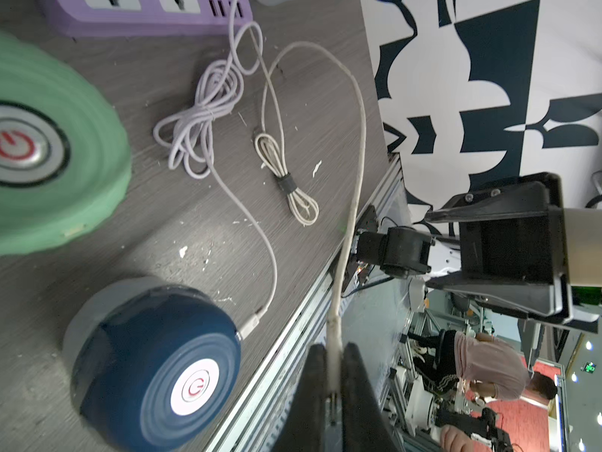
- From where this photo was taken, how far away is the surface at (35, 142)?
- Maybe 106 mm.
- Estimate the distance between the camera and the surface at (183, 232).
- I'd say 266 mm.
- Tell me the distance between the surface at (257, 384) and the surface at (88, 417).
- I'd say 250 mm.
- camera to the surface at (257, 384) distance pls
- It's 366 mm away.
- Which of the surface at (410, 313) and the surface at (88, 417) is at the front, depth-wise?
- The surface at (88, 417), it seems.
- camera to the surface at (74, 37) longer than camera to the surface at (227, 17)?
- No.
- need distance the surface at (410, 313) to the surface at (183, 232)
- 880 mm
